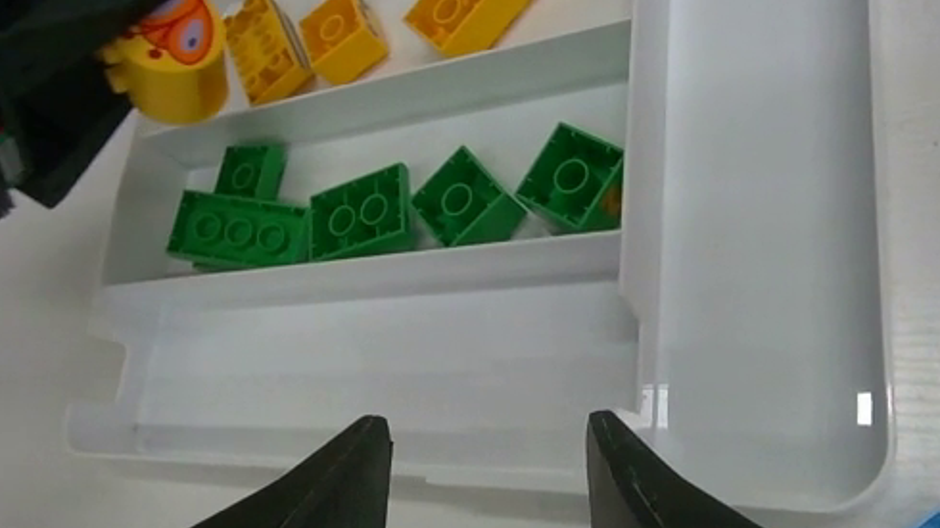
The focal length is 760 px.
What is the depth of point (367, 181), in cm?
31.0
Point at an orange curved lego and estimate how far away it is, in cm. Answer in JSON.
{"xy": [167, 62], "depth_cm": 27.1}
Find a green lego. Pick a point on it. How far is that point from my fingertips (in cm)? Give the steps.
Where the fingertips would meet: pixel (487, 430), depth: about 14.9 cm
Green lego: pixel (572, 187), depth: about 27.1 cm
Ahead = object depth - fingertip depth = 27.1 - 14.9 = 12.2 cm
Right of the fingertips: about 2.6 cm
Down from the fingertips: about -7.1 cm
Total distance = sqrt(ahead^2 + right^2 + down^2) = sqrt(12.2^2 + 2.6^2 + (-7.1)^2) = 14.4 cm
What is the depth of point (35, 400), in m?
0.41
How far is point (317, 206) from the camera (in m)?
0.32
